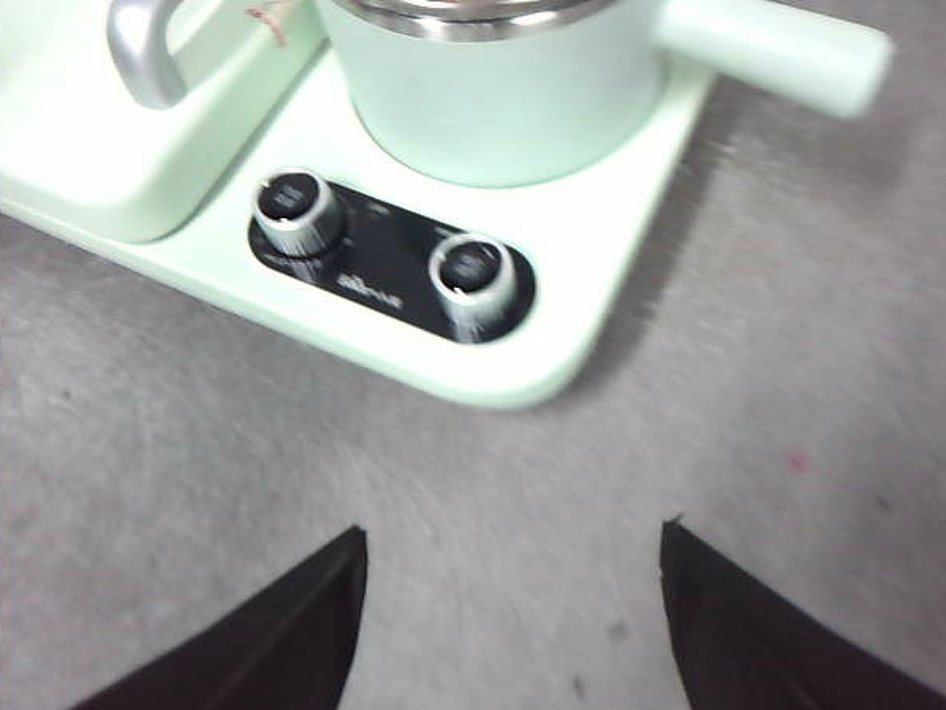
To be level with the steamer near 497,95, the gripper must still advance 18.5 cm.
The side offset from the fingertips to the steamer near 497,95 works out to 0.5 cm to the left.
The TCP, moving up or down in the tool frame to center on the steamer near 497,95, needs to go 7.4 cm up.
